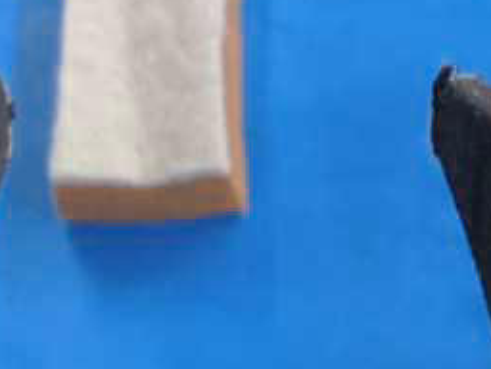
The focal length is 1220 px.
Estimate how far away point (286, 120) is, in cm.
39.3
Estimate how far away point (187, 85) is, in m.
0.37
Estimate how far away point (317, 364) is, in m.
0.35
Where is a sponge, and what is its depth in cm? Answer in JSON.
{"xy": [146, 147], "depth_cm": 36.0}
